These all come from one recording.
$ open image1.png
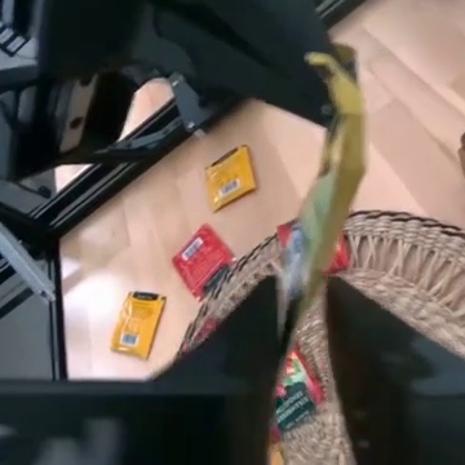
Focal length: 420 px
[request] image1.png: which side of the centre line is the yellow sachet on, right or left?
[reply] Left.
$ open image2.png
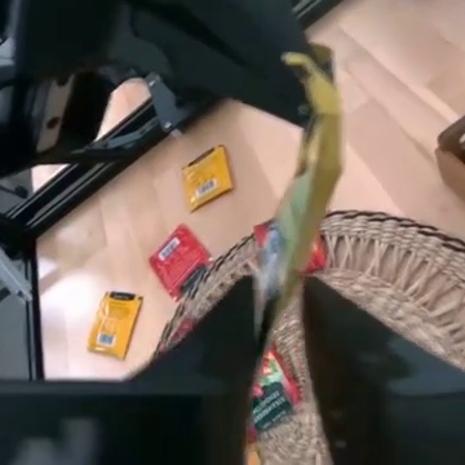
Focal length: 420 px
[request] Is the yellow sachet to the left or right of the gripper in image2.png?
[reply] Left.
